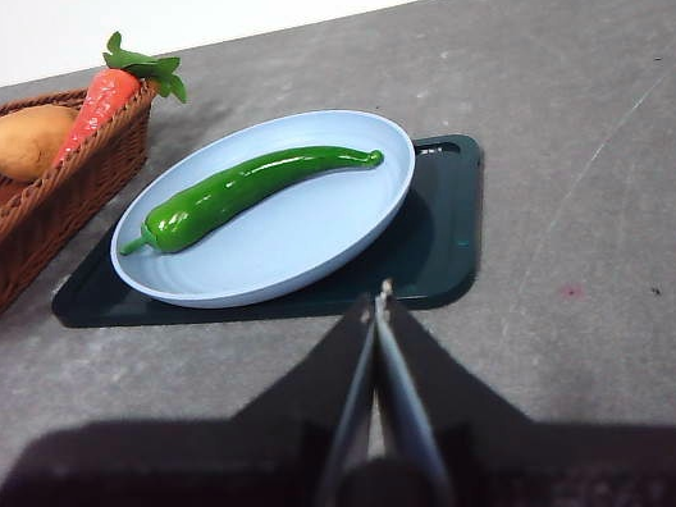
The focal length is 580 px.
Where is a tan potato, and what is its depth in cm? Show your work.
Position in the image: (21, 142)
Opposite edges: (3, 175), (38, 106)
Size in pixels = √((38 − 3)² + (175 − 106)²) = 77 px
True size ≈ 6.3 cm
Depth = focal length × true size / size in pixels = 580 × 6.3 / 77 = 47.5 cm
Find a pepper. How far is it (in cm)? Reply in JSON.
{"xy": [200, 209], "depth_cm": 36.8}
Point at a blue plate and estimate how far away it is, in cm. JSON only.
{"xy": [296, 237], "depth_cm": 35.7}
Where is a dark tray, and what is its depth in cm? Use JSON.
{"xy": [424, 251], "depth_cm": 32.0}
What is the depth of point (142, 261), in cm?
35.8
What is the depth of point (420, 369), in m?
0.093
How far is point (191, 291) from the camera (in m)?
0.336
